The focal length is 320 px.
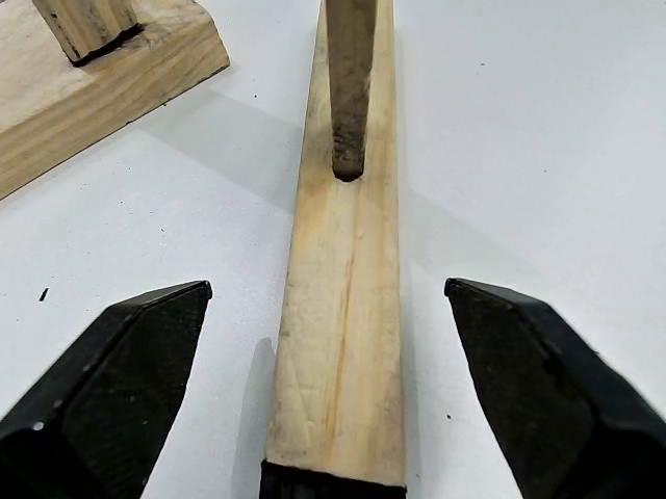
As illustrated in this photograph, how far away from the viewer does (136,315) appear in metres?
0.071

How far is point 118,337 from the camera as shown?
7.1 cm
